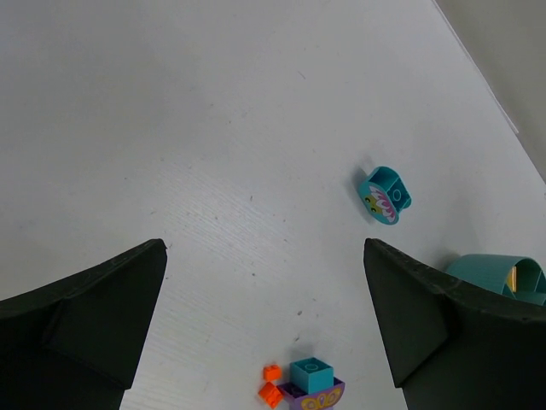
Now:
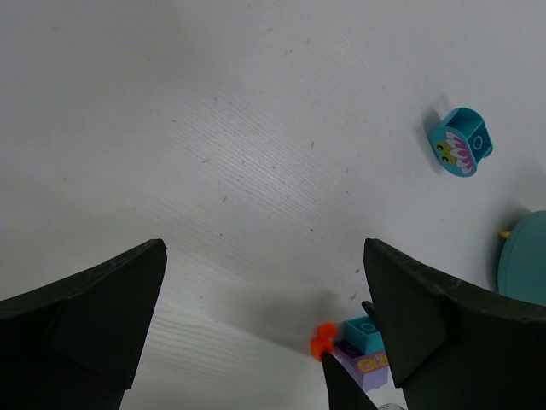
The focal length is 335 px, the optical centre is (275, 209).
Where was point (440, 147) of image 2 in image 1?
[368, 199]
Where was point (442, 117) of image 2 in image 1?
[367, 173]
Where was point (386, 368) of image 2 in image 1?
[332, 406]
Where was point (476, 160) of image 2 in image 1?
[397, 209]
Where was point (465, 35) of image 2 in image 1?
[381, 109]
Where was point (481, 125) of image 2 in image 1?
[398, 180]
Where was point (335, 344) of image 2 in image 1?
[281, 386]
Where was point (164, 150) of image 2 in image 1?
[115, 203]
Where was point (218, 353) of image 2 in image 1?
[163, 397]
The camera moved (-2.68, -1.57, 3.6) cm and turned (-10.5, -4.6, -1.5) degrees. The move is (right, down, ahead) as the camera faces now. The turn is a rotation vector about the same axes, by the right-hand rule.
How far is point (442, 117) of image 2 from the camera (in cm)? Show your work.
Match in image 1: (367, 173)
Lens distortion: small
Without the rotation = (367, 173) rotated by (10.5, 4.6, 1.5) degrees = (403, 110)
Disparity in x = 403 - 442 = -39 px
Pixels from centre = 403 - 275 = 128 px
Depth = (focal length × move right - pixels from centre × move ahead) / disparity = (335 × (-2.68) - 128 × 3.6) / (-39) = (-897.8 - 460.8) / (-39) = -1358.6 / (-39) = 34.8 cm
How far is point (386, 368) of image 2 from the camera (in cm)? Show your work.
Match in image 1: (332, 406)
Lens distortion: small
Without the rotation = (332, 406) rotated by (10.5, 4.6, 1.5) degrees = (350, 335)
Disparity in x = 350 - 386 = -36 px
Pixels from centre = 350 - 275 = 75 px
Depth = (focal length × move right - pixels from centre × move ahead) / disparity = (335 × (-2.68) - 75 × 3.6) / (-36) = (-897.8 - 270) / (-36) = -1167.8 / (-36) = 32.4 cm
